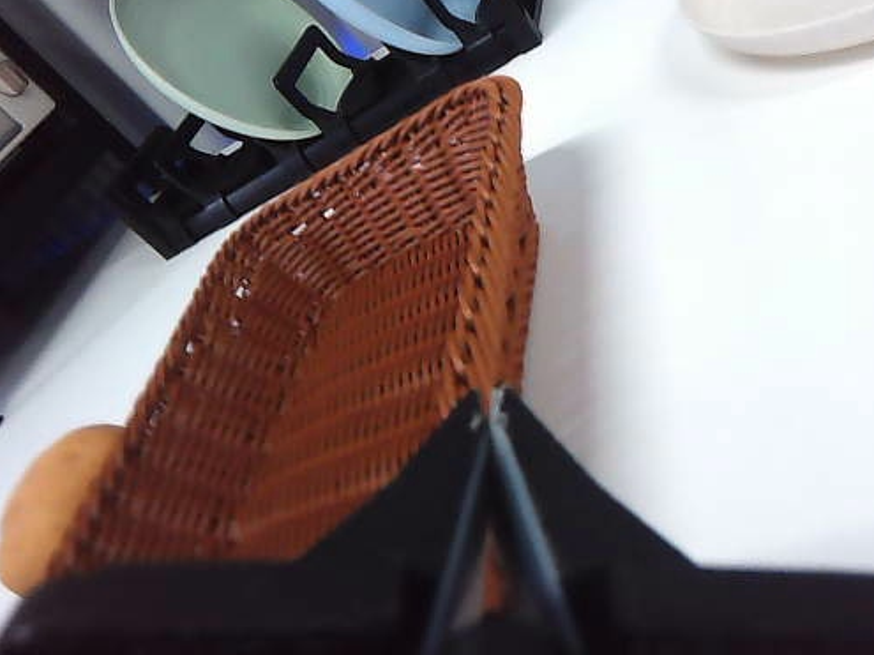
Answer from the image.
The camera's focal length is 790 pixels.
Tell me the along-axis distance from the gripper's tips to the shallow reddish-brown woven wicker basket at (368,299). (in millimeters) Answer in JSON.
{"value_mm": 269}
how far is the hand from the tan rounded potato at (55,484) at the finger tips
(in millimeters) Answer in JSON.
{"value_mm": 281}
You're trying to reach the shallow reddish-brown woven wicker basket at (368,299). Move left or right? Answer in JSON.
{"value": "left"}
